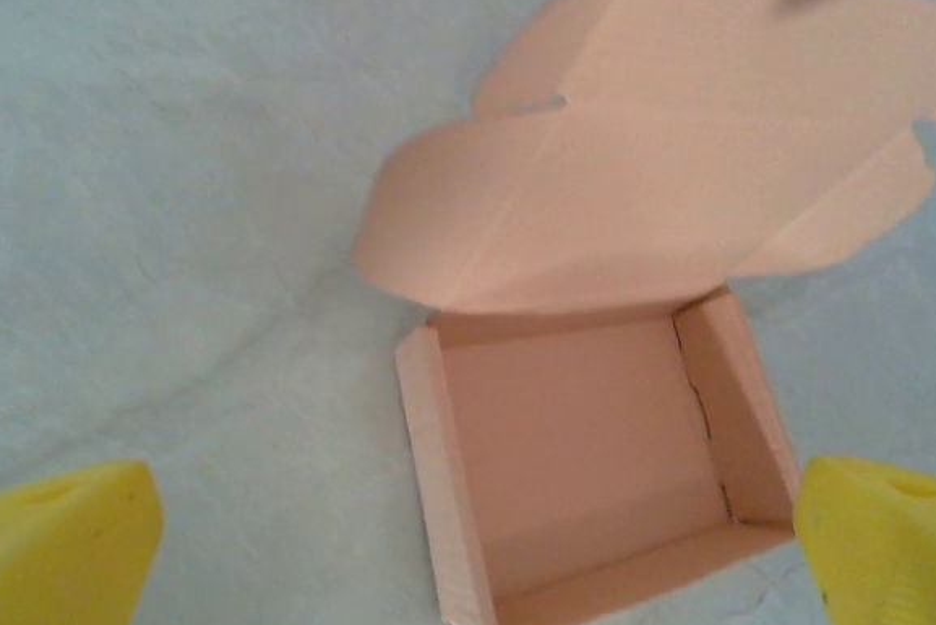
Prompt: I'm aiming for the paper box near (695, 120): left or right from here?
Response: Right, judging by the image.

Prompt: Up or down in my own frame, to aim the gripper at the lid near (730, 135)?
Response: Shift up.

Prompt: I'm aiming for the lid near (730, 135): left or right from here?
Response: Right, judging by the image.

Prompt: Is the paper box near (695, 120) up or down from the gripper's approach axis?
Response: It's up in the gripper's frame.

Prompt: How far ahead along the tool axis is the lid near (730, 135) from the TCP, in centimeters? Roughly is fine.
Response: Approx. 11 centimeters.

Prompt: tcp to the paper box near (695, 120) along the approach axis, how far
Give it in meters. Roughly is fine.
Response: Estimated 0.10 meters.

